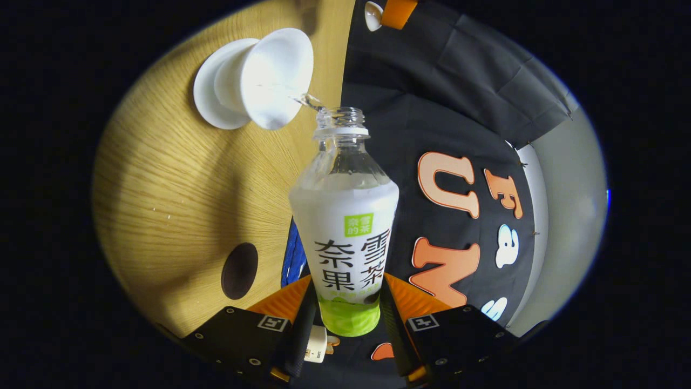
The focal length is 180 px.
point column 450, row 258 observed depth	51.4 cm
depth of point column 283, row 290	10.4 cm
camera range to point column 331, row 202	7.3 cm
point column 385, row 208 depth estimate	7.9 cm
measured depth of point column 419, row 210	57.0 cm
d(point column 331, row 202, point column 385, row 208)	2.5 cm
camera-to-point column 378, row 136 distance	62.9 cm
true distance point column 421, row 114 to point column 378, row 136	23.9 cm
